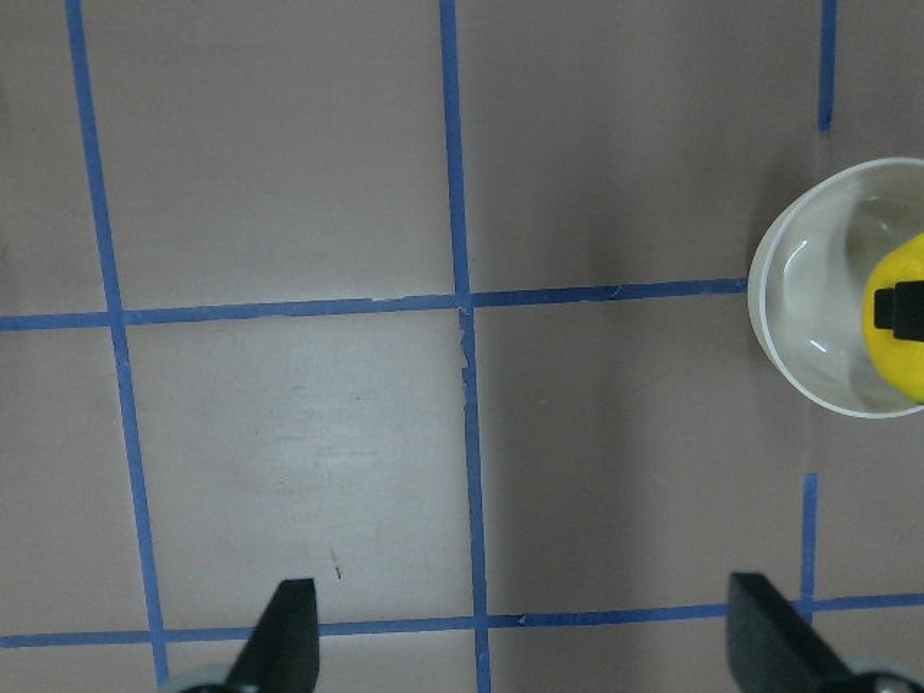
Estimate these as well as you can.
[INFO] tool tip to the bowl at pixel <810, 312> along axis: 30.8 centimeters.
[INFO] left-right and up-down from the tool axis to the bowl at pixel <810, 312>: Right 22.2 centimeters, then up 4.8 centimeters.
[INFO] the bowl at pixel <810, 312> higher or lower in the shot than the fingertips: Higher.
